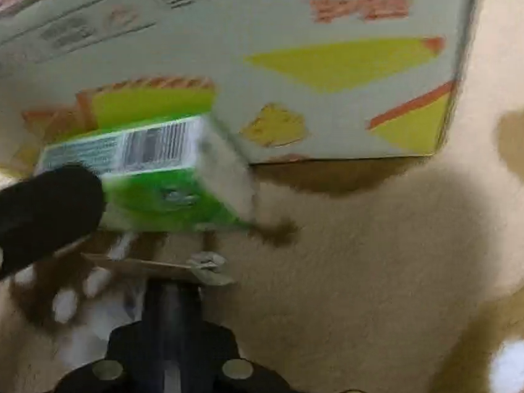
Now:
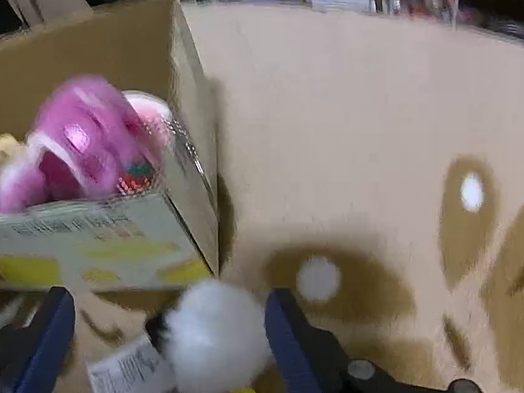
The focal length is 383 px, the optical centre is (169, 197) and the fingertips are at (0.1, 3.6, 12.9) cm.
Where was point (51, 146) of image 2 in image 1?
out of view
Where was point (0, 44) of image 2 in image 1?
out of view
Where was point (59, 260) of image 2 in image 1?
[218, 85]
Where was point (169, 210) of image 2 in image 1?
out of view
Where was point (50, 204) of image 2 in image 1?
out of view
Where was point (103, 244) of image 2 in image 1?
[318, 32]
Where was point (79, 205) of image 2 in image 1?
out of view
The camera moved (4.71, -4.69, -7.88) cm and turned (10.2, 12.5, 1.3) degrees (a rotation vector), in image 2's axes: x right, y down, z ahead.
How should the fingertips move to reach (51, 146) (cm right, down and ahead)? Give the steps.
Match in image 1: out of view, so can't triangulate
Depth by eye ≈ 14.0 cm
Right of the camera ≈ -4.5 cm
Down from the camera ≈ -1.9 cm
From the fingertips = (right, down, depth) − fingertips = (-4.5, -1.9, 14.0) − (0.1, 3.6, 12.9) = (-4.6, -5.5, 1.1) cm
Between the fingers? no
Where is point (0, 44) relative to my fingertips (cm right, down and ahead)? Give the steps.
Match in image 1: out of view, so can't triangulate
Depth by eye ≈ 24.0 cm
Right of the camera ≈ -12.1 cm
Down from the camera ≈ -10.9 cm
From the fingertips = (right, down, depth) − fingertips = (-12.1, -10.9, 24.0) − (0.1, 3.6, 12.9) = (-12.2, -14.5, 11.1) cm
Between the fingers? no
